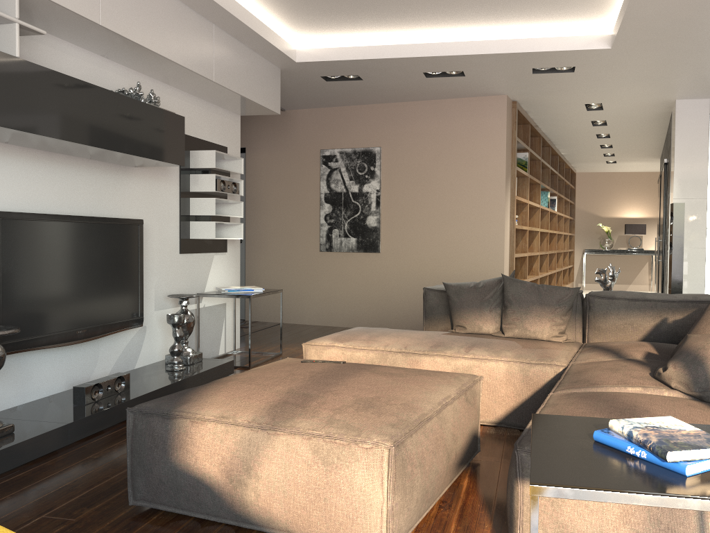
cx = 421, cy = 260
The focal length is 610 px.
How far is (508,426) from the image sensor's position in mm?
3193

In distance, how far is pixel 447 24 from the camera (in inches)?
188

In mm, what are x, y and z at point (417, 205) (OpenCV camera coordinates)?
(-54, -592, 6614)

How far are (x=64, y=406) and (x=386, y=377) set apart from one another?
6.11 ft

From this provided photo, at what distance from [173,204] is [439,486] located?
321 centimetres

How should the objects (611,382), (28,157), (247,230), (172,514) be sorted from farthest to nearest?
(247,230) > (28,157) > (611,382) > (172,514)

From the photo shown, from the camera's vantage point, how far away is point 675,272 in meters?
4.09

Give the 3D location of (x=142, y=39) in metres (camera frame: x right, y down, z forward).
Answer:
(-1.61, -1.28, 3.52)

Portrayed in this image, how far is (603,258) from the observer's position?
12977 mm

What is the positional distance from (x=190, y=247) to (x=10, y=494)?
8.45 feet

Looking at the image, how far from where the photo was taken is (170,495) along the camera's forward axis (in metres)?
2.12

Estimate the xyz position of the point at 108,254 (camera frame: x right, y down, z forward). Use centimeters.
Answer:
(-187, -4, 363)

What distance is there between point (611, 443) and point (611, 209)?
483 inches

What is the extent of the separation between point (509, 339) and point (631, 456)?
7.66 feet

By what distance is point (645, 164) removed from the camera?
38.2 feet

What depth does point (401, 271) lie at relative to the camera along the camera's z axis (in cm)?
670

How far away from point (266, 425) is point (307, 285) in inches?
203

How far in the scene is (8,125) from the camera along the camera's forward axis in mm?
2642

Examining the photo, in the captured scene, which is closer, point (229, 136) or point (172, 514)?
point (172, 514)

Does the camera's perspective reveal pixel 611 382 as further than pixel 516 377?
No

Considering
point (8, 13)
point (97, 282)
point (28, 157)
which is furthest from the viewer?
point (97, 282)

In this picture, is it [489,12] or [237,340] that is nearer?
[489,12]

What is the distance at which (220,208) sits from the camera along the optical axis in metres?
5.13
